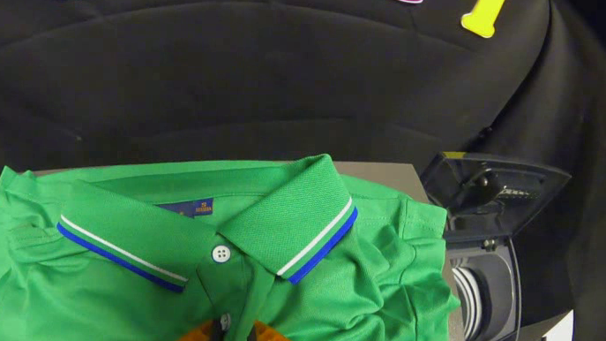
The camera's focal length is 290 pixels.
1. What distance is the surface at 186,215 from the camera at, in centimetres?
Roughly 15.8 centimetres from the viewpoint.
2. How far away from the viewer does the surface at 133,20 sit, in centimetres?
39.6 centimetres from the camera.
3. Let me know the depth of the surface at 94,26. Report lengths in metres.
The surface at 94,26 sits about 0.366 metres away.
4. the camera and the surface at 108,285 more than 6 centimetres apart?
yes
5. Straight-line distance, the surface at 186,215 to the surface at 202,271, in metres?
It comes to 0.041 metres.
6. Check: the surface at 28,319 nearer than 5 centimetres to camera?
no
